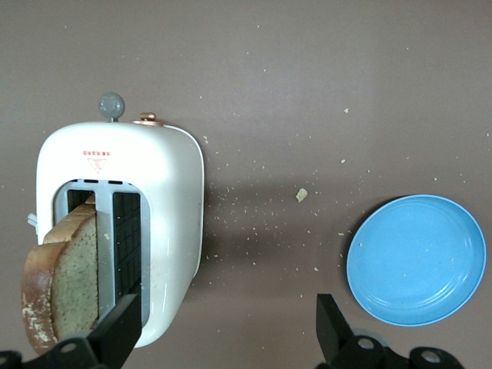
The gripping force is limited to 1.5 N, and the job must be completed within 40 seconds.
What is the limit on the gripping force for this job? The gripping force is limited to 1.5 N.
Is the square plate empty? The plate is round, and it is empty.
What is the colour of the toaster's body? The body of the toaster is white.
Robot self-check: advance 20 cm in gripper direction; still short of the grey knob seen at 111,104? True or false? false
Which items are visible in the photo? The photo shows a toaster, a slice of bread, a plate, scattered crumbs and parts of a gripper.
